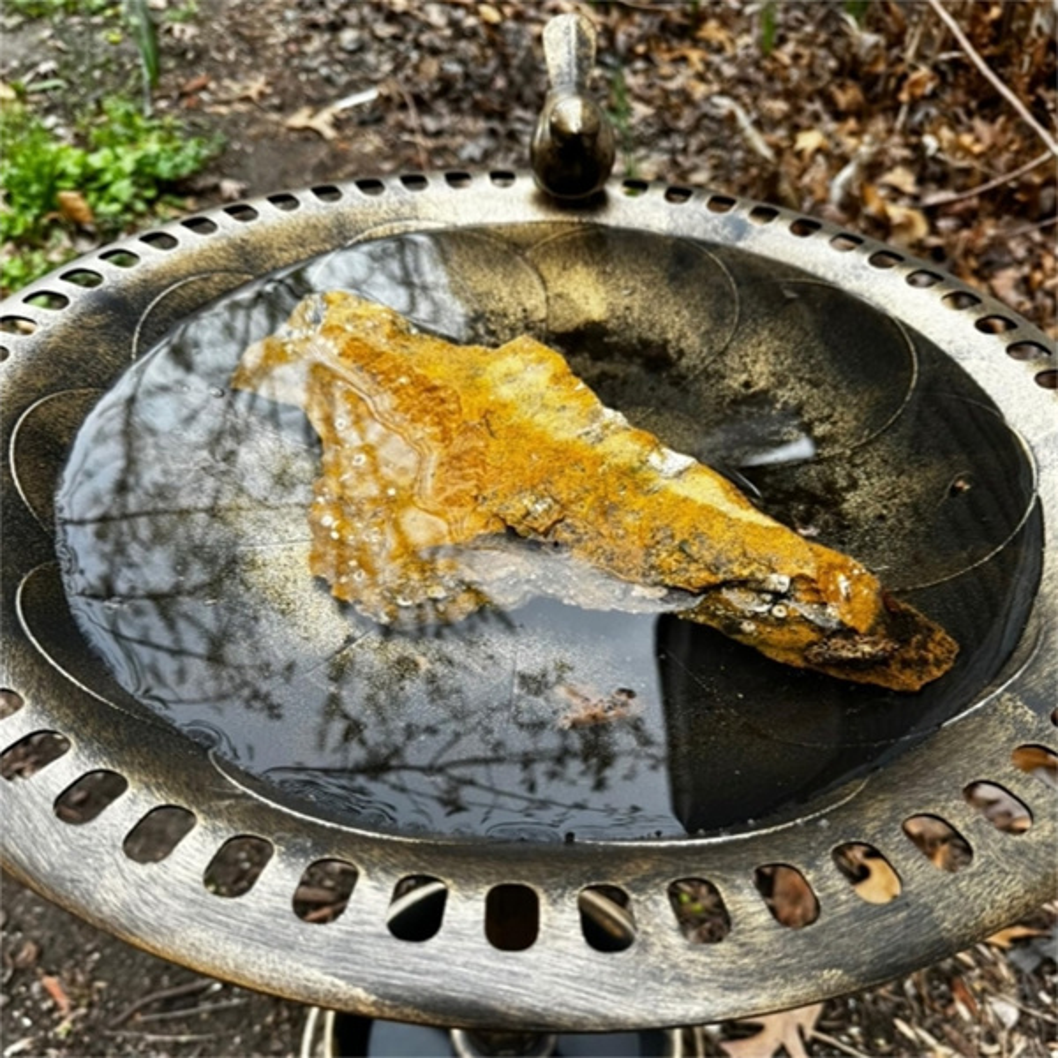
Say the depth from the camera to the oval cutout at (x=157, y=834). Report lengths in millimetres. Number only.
632
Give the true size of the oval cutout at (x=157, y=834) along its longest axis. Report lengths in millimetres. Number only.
30
